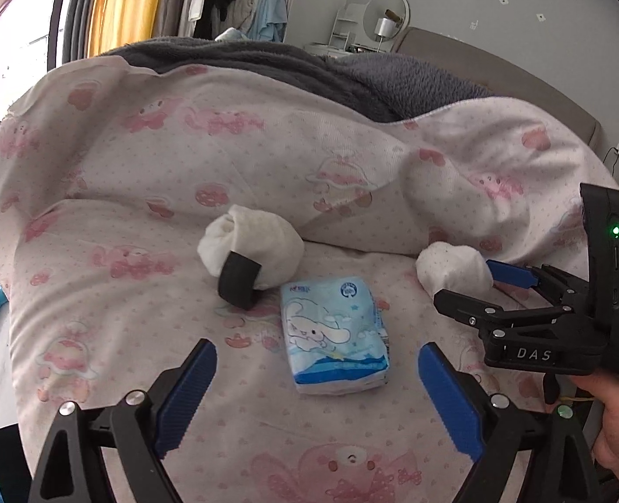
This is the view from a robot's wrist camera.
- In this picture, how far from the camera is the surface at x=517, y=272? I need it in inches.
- It's 7.5 in away.
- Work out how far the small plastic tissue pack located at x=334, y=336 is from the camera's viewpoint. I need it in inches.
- Somewhere near 5.8 in.
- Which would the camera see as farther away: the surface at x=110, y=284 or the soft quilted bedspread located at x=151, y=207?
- The farther one is the soft quilted bedspread located at x=151, y=207.
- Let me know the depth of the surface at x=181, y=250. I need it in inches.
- It's about 7.6 in away.
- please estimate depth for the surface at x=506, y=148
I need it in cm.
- It's 19.9 cm away.
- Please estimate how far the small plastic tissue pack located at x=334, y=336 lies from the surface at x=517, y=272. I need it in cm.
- I'd say 18.1 cm.
